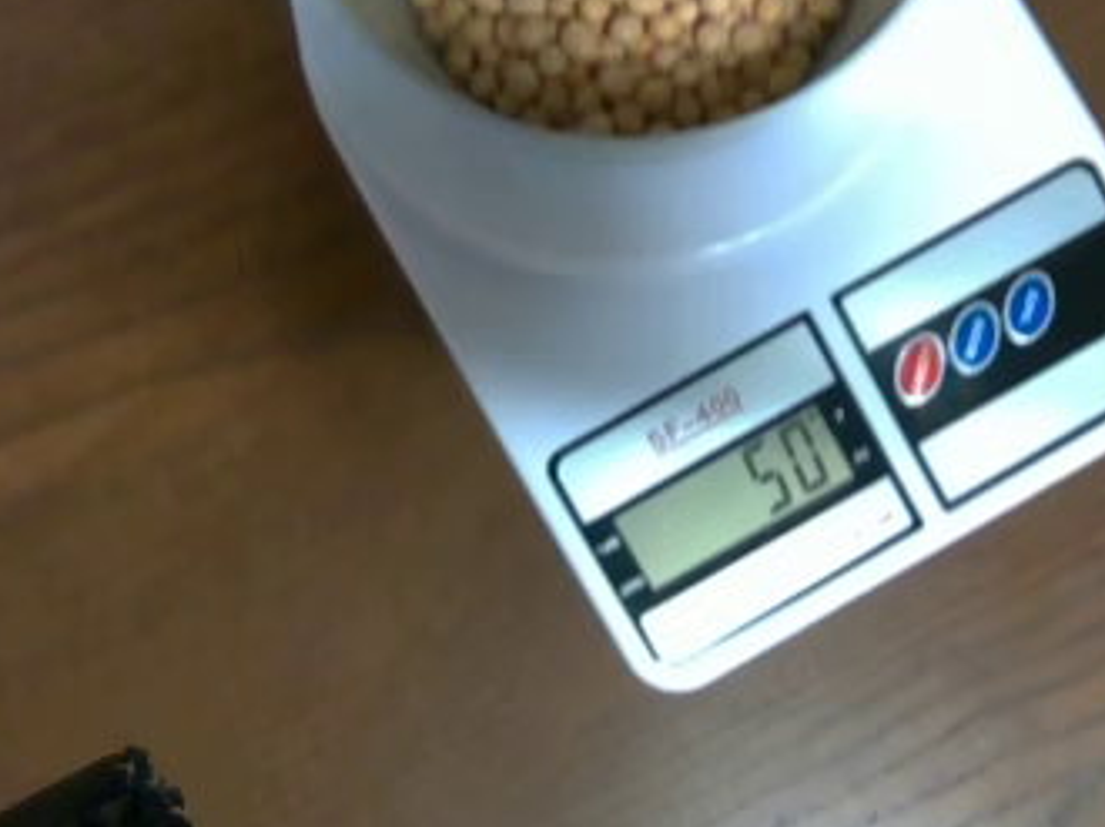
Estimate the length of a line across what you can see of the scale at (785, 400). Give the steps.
True span ≈ 15.1 cm
Opposite edges: (445, 337), (1027, 12)
Span in pixels = sqrt((1027 - 445)^2 + (337 - 12)^2) = 667 px
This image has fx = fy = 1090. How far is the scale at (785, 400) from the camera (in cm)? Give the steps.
Distance from the camera = focal length * true span / span in pixels = 1090 * 15.1 / 667 = 24.7 cm
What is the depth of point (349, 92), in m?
0.22
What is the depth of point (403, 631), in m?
0.26
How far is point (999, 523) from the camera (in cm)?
26.2
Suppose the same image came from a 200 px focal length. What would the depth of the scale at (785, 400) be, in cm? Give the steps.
Distance from the camera = focal length * true span / span in pixels = 200 * 15.1 / 667 = 4.5 cm
